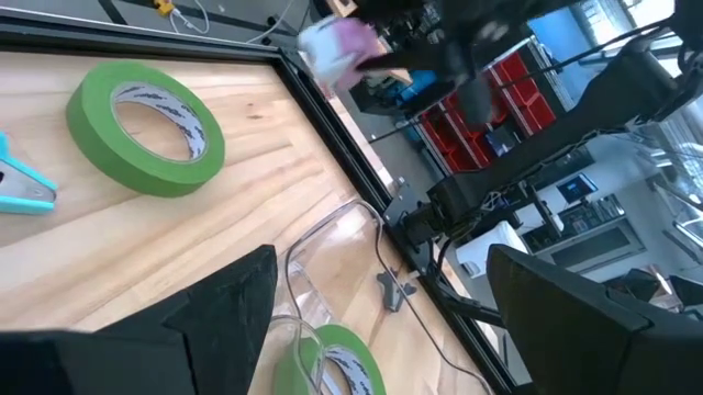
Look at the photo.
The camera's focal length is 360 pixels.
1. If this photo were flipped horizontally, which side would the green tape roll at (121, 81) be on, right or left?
Right.
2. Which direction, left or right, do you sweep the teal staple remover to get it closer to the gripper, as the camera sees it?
Right.
